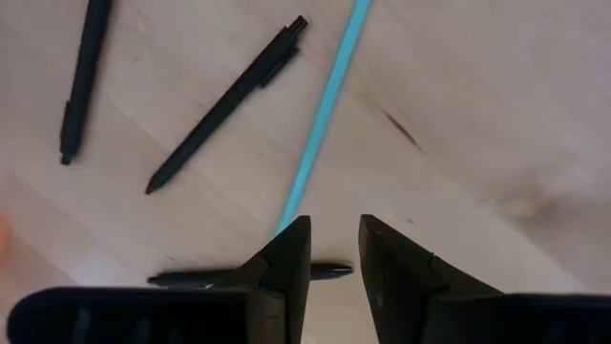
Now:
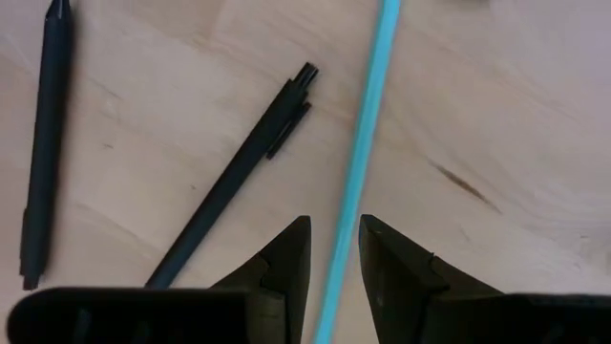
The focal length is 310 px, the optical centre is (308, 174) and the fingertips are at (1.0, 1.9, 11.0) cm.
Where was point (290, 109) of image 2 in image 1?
[282, 51]
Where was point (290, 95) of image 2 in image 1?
[283, 39]
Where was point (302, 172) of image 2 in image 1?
[284, 102]
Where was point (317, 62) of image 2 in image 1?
[307, 17]
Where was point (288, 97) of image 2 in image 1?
[281, 41]
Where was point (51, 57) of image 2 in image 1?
out of view
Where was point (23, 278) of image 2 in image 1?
[62, 155]
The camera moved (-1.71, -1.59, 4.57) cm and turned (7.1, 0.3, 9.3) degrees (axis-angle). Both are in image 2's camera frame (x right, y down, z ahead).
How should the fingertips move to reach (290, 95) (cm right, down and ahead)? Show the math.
Match in image 1: (283, 39)
Lens distortion: small
With the camera's turn undone = (283, 39) rotated by (-7.1, -0.3, -9.3) degrees = (265, 88)
Shift in x = 265 - 290 = -25 px
Pixels from centre = 265 - 308 = -43 px
Depth = (focal length * move right - pixels from centre * move ahead) / shift = (310 * (-1.71) - (-43) * 4.57) / (-25) = (-530.1 - (-196.51)) / (-25) = -333.59 / (-25) = 13.3 cm
Right of the camera = (x - centre x) * depth / focal length = (290 - 308) * 13.3 / 310 = -0.8 cm
Down from the camera = (y - centre y) * depth / focal length = (95 - 174) * 13.3 / 310 = -3.4 cm
Offset = (right, down, depth) - fingertips = (-0.8, -3.4, 13.3) - (1.0, 1.9, 11.0) = (-1.8, -5.3, 2.3) cm
Between the fingers? no
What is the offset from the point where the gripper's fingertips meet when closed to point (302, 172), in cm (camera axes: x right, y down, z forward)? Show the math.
Match in image 1: (284, 102)
Lens distortion: small
With the camera's turn undone = (284, 102) rotated by (-7.1, -0.3, -9.3) degrees = (275, 146)
Shift in x = 275 - 302 = -27 px
Pixels from centre = 275 - 308 = -33 px
Depth = (focal length * move right - pixels from centre * move ahead) / shift = (310 * (-1.71) - (-33) * 4.57) / (-27) = (-530.1 - (-150.81)) / (-27) = -379.29 / (-27) = 14.0 cm
Right of the camera = (x - centre x) * depth / focal length = (302 - 308) * 14.0 / 310 = -0.3 cm
Down from the camera = (y - centre y) * depth / focal length = (172 - 174) * 14.0 / 310 = -0.1 cm
Offset = (right, down, depth) - fingertips = (-0.3, -0.1, 14.0) - (1.0, 1.9, 11.0) = (-1.3, -2.0, 3.0) cm
Between the fingers? no
